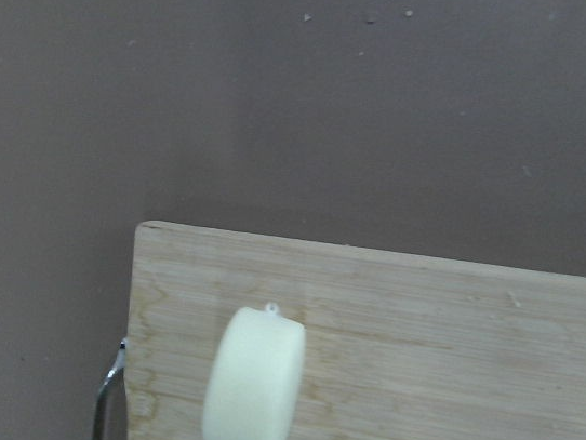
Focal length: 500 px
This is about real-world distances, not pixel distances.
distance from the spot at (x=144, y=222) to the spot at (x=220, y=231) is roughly 50 millimeters
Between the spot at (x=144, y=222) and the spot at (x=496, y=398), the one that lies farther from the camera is the spot at (x=144, y=222).
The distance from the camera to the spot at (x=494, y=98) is 239 millimeters.
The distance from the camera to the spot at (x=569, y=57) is 232 millimeters.
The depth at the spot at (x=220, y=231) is 251 millimeters.
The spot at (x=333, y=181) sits 255 millimeters from the camera.
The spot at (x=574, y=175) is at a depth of 234 millimeters.
